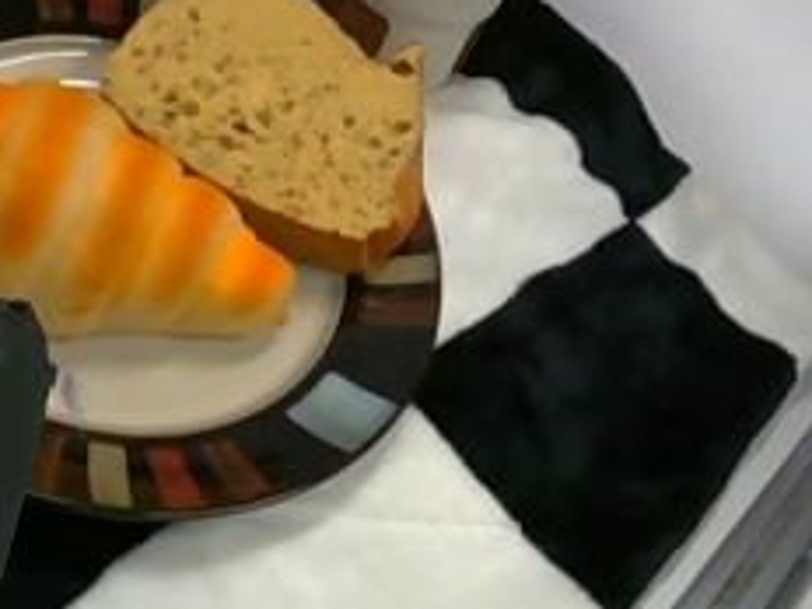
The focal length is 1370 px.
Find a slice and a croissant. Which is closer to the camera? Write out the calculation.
Slice: pixel (236, 71), depth ~ 48.1 cm
Croissant: pixel (15, 190), depth ~ 38.9 cm
Comparison: 38.9 < 48.1
Answer: croissant
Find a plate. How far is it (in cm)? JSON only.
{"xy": [166, 428], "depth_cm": 41.6}
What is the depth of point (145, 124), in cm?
45.8
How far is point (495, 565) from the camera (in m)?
0.45
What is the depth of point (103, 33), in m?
0.50
